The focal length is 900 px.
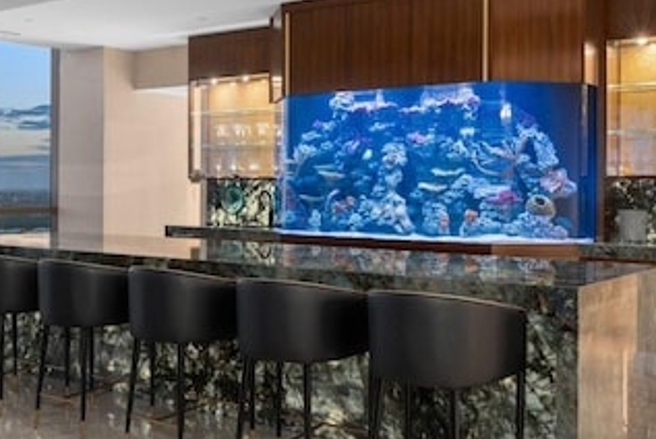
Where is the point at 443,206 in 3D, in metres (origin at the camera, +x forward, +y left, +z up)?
(6.72, -0.85, 0.10)

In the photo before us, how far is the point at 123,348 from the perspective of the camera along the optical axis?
5466 millimetres

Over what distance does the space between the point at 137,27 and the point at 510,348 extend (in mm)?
5841

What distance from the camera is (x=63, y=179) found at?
9.86 metres

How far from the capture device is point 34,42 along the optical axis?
29.9 ft

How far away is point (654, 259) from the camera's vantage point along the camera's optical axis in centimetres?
591

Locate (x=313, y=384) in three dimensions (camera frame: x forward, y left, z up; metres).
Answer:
(4.65, 0.08, -0.83)

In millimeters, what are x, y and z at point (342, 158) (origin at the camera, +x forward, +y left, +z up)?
(7279, -114, 495)

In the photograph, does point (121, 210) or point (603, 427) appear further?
point (121, 210)

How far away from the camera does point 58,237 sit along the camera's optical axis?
5999 mm

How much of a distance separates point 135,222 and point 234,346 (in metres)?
5.20

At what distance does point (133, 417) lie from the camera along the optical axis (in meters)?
5.02

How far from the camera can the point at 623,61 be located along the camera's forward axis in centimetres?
645

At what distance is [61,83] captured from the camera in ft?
32.1

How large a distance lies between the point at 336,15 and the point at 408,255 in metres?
2.95

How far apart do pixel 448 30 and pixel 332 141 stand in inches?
56.4

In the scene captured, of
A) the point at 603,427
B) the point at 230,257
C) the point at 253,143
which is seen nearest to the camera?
the point at 603,427

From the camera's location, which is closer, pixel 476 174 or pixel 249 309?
pixel 249 309

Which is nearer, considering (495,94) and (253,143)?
(495,94)

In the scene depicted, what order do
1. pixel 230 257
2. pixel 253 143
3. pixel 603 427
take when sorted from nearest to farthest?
pixel 603 427 → pixel 230 257 → pixel 253 143

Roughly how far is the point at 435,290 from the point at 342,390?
107cm

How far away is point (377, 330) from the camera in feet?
11.7

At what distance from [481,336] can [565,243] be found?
9.51ft
